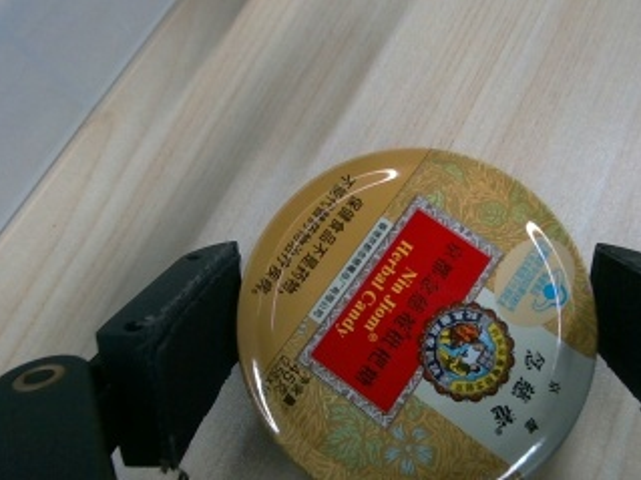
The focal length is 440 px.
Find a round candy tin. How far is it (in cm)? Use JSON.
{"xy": [418, 332], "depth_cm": 8.4}
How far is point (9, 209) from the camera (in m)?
0.114
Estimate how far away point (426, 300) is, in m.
0.085
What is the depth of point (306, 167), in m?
0.118
